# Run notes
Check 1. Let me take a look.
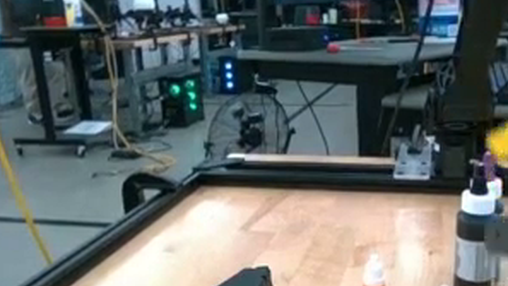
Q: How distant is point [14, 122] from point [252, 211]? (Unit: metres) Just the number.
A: 4.72
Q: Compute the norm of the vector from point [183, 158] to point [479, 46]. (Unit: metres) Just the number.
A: 3.19
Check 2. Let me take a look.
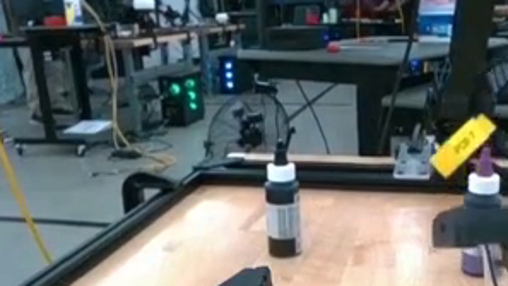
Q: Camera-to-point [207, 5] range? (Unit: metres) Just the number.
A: 5.26
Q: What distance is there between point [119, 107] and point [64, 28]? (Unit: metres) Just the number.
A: 0.63
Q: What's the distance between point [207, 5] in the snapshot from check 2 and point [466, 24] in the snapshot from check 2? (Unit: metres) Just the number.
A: 4.81
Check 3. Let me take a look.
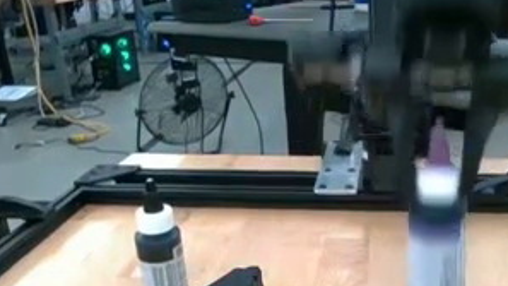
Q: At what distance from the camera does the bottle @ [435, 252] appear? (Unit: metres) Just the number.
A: 0.32
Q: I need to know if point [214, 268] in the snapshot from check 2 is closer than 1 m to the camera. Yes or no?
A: Yes.
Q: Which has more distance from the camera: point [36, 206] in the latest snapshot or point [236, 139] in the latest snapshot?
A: point [236, 139] in the latest snapshot
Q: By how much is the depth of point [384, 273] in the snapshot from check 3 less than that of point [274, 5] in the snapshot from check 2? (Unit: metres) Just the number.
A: 0.77
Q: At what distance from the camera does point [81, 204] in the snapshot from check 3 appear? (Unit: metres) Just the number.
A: 0.70
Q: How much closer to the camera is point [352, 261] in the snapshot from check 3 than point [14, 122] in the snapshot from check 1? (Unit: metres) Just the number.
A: 4.46
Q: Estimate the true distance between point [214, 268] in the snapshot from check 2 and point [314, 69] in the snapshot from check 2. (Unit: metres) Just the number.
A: 0.72
